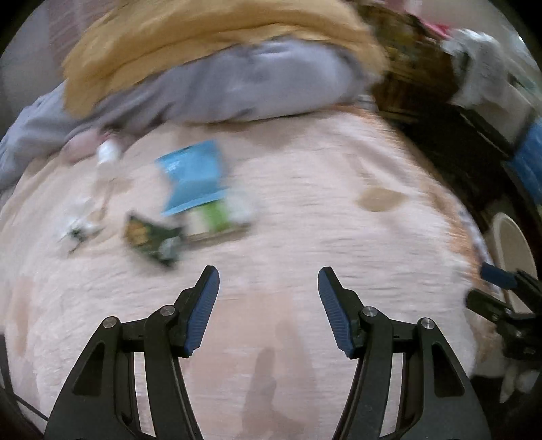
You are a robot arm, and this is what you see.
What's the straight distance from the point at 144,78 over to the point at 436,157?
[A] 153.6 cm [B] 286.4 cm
A
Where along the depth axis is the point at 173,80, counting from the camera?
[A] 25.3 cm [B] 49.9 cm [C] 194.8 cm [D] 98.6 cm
A
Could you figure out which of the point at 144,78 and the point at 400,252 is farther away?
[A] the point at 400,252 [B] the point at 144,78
B
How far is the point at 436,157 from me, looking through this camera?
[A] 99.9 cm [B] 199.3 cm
A
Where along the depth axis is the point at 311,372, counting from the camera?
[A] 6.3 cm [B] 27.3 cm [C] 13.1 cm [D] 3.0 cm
C
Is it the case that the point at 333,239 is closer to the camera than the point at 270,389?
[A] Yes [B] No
B
